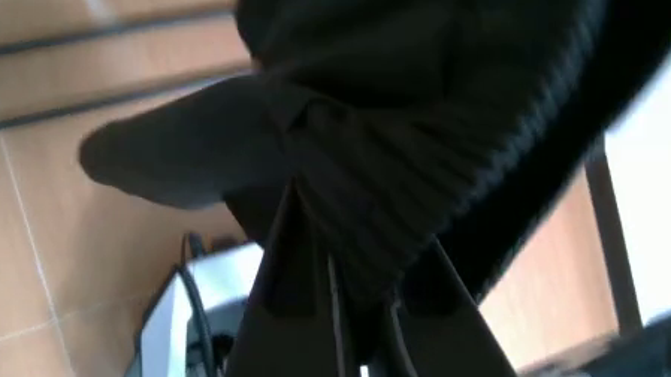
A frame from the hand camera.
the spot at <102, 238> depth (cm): 109.6
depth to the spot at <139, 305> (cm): 111.4
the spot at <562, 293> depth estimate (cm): 163.9
